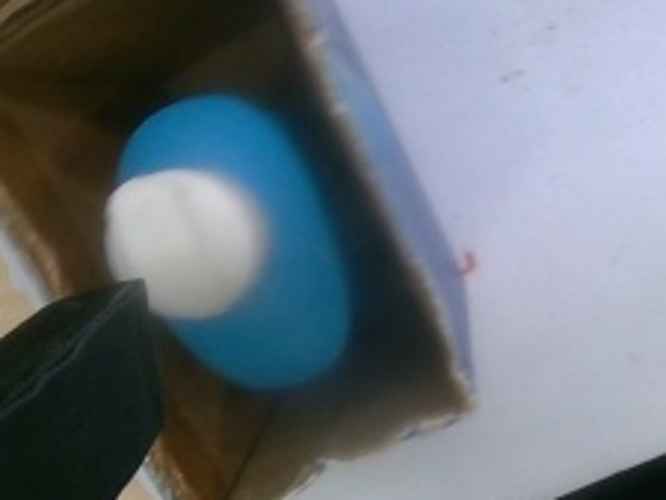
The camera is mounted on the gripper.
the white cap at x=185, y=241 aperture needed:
3 cm
